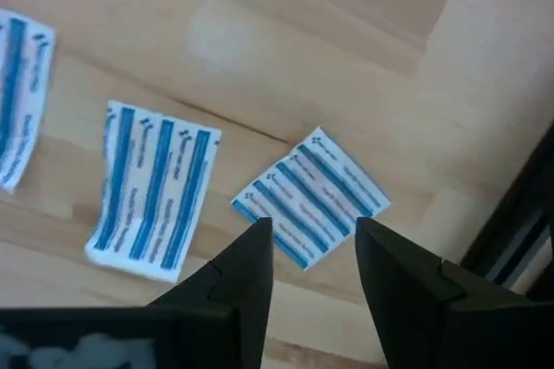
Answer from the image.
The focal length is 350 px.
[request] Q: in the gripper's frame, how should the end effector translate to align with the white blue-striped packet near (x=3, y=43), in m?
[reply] left by 0.138 m; up by 0.059 m
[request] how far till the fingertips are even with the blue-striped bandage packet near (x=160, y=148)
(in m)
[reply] 0.073 m
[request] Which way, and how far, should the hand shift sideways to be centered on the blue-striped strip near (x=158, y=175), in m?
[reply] left by 0.079 m
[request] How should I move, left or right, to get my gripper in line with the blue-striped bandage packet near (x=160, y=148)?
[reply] left
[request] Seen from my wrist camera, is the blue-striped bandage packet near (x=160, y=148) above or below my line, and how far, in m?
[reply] up by 0.009 m
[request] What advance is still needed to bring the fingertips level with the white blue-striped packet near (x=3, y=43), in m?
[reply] 0.067 m
